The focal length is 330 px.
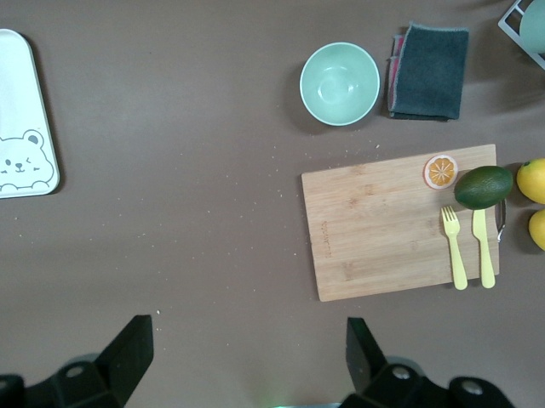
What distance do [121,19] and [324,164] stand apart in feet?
1.33

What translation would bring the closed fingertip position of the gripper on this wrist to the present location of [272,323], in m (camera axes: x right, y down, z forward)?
(0.008, 0.166, 0.464)

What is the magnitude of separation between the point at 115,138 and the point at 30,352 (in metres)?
0.46

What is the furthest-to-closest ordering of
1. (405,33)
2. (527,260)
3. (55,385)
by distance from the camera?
(527,260) → (405,33) → (55,385)

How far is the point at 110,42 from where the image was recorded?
533 millimetres

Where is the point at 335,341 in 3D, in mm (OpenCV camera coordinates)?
(119, 263, 635)

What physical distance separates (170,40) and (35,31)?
0.22 metres

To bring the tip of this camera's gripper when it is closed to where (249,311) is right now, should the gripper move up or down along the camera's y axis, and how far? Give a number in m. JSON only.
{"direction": "down", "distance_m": 0.142}

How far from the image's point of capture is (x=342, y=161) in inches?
22.35

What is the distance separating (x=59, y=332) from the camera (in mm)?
632

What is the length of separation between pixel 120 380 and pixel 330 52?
49.7 centimetres

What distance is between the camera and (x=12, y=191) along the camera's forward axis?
57.6 centimetres

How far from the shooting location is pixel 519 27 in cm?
51.9

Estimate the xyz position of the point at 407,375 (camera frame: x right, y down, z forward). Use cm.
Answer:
(4.2, 5.3, 10.2)

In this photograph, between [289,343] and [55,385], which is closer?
[55,385]

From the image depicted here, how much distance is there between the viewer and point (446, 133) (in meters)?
0.56

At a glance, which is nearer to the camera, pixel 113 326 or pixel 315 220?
pixel 315 220

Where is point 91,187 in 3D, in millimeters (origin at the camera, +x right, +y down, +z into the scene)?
(-324, -32, 579)

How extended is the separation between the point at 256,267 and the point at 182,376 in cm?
27.6

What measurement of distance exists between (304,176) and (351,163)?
0.281ft

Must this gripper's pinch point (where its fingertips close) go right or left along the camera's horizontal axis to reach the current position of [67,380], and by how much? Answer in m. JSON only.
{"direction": "left", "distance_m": 0.053}

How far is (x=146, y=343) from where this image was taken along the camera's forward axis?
0.478 ft

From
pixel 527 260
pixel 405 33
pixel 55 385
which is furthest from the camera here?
pixel 527 260

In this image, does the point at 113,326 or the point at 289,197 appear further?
the point at 113,326

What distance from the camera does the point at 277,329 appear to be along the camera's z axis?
63.0 cm

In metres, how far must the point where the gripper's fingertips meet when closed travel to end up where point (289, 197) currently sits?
0.42

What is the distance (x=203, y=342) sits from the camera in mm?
637
